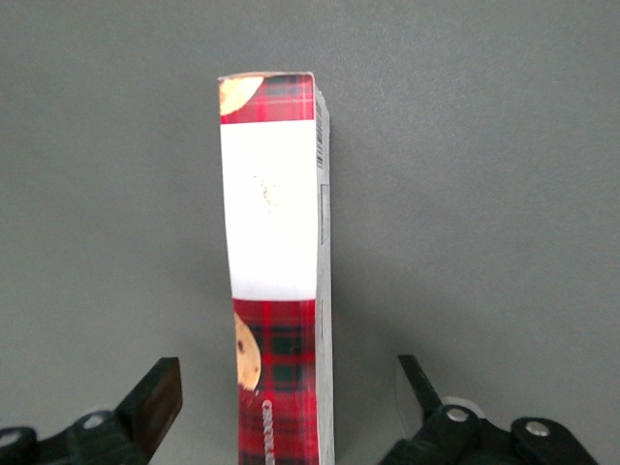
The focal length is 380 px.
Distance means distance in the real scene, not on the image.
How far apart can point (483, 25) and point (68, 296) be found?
31.0 centimetres

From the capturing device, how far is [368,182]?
22.3 cm

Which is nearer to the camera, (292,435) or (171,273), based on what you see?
(292,435)

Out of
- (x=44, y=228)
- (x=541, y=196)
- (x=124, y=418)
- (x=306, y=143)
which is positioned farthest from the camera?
(x=44, y=228)

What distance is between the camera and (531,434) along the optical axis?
3.64 inches

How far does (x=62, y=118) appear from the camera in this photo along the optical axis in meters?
0.246

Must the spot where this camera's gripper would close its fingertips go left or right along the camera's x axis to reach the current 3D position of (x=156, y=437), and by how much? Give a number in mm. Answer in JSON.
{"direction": "left", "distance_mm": 41}

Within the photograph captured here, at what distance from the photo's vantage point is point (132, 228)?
0.800 ft

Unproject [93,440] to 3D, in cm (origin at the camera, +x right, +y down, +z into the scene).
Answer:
(-5.6, 5.2, 9.6)

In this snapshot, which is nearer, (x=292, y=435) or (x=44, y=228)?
(x=292, y=435)

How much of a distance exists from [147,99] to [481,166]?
0.205m

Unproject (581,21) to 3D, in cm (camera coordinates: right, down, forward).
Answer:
(14.2, -11.4, 19.8)

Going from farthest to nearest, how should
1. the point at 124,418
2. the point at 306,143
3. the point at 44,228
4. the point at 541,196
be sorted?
1. the point at 44,228
2. the point at 541,196
3. the point at 306,143
4. the point at 124,418

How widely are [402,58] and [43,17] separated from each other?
23.1cm

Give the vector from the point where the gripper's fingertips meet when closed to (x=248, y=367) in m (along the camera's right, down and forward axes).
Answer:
(-0.016, 0.005, 0.001)

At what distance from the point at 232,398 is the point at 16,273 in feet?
0.576

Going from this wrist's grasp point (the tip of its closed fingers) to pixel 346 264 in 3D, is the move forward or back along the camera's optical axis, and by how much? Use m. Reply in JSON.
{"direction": "forward", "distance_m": 0.068}

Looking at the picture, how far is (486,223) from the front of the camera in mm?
214

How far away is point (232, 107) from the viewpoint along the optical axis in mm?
152

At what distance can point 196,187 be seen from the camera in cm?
23.7

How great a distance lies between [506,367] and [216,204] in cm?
20.3

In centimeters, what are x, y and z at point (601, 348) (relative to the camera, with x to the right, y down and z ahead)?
(16.7, 6.4, 21.6)

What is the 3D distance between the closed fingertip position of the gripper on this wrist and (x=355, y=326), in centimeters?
8.2

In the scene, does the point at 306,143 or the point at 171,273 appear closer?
the point at 306,143

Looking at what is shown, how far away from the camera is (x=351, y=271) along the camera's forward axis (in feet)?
0.759

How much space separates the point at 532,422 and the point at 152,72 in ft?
0.835

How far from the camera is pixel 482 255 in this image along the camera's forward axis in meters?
0.216
